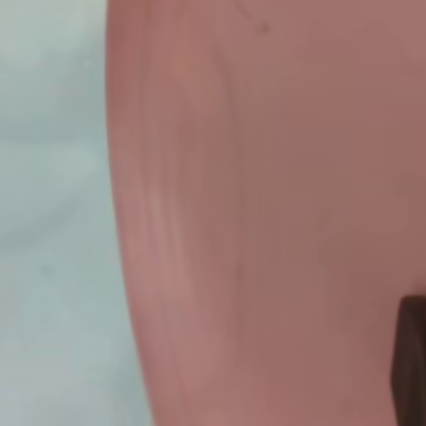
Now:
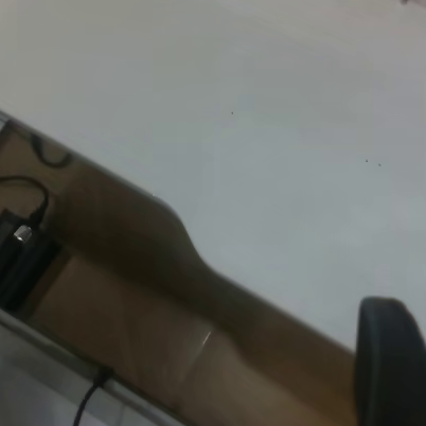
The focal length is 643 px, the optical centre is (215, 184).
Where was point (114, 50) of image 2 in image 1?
[127, 379]
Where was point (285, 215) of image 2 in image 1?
out of view
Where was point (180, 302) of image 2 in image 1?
out of view
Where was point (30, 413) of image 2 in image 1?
out of view
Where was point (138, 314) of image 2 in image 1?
out of view
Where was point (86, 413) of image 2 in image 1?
out of view
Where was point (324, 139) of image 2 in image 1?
out of view
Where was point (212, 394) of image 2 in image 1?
out of view
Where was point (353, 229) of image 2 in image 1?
out of view
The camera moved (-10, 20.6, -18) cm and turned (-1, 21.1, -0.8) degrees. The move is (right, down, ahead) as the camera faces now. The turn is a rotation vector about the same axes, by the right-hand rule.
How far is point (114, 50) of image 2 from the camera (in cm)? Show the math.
Match in image 1: (127, 379)
Lens distortion: small
With the camera's turn undone = (127, 379) rotated by (1, -21.1, 0.8) degrees = (-142, 388)
Disparity in y = 388 - 50 = 338 px
Pixels from centre = 388 - 184 = 204 px
Depth = (focal length * move down - pixels from centre * move ahead) / disparity = (643 * 20.6 - 204 * (-18)) / 338 = (13245.8 - (-3672)) / 338 = 16917.8 / 338 = 50.1 cm
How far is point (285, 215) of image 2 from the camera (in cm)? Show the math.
Match in image 1: out of view, so can't triangulate
Depth: about 45.6 cm
